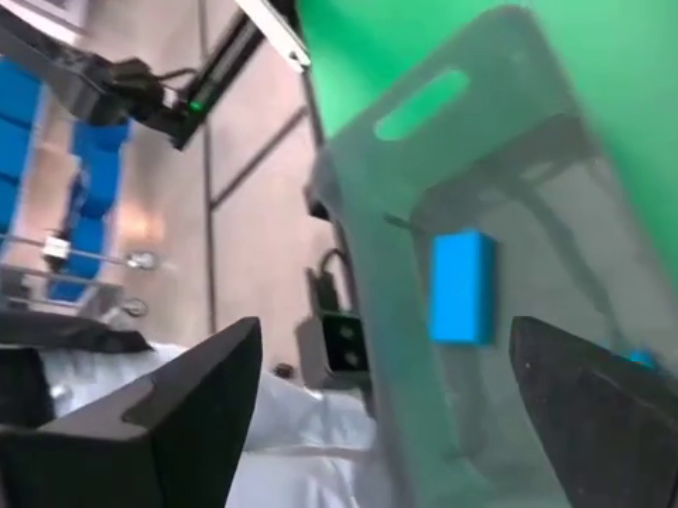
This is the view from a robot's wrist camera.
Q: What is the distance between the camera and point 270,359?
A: 1.53 meters
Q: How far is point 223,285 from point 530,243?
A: 1.73 meters
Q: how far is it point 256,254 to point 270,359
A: 0.42 meters
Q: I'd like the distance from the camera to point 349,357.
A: 0.30 meters
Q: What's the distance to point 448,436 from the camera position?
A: 0.25 meters
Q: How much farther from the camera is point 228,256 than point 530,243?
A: 1.65 meters
